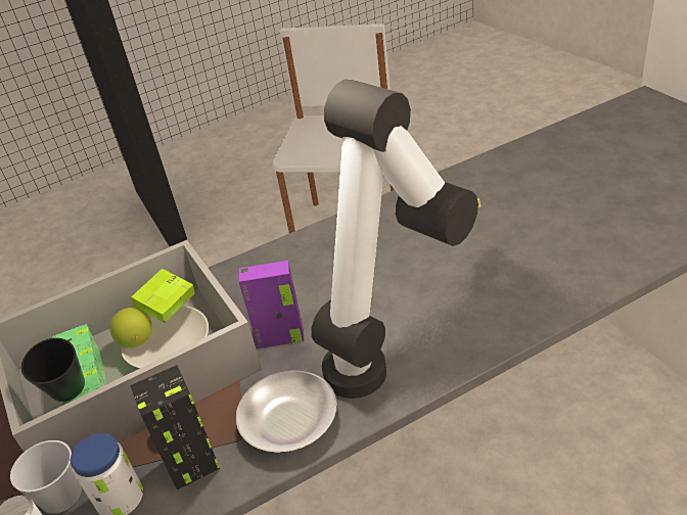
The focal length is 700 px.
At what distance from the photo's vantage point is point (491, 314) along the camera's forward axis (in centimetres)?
132.1

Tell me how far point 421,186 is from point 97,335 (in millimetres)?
766

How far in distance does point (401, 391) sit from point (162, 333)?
497mm

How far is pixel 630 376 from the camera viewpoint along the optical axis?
230.4 cm

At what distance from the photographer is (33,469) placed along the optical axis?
1109mm

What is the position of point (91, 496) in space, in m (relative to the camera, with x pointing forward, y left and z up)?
(1.039, 0.373, -0.353)

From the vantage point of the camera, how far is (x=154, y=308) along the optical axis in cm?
128.7

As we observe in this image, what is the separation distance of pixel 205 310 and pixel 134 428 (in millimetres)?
304

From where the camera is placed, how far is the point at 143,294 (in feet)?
4.289

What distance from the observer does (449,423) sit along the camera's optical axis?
2249mm

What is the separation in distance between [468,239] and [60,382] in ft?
2.794

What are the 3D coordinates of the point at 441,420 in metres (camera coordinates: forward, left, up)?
(2.263, -0.317, -0.529)

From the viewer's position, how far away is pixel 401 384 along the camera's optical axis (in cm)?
121.5

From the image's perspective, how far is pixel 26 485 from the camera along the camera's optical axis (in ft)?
3.573

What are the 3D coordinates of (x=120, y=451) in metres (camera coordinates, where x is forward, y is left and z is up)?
(1.043, 0.332, -0.288)

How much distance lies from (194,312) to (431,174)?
598 millimetres

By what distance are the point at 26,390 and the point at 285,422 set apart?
0.512 metres

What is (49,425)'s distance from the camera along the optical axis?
110.2 centimetres
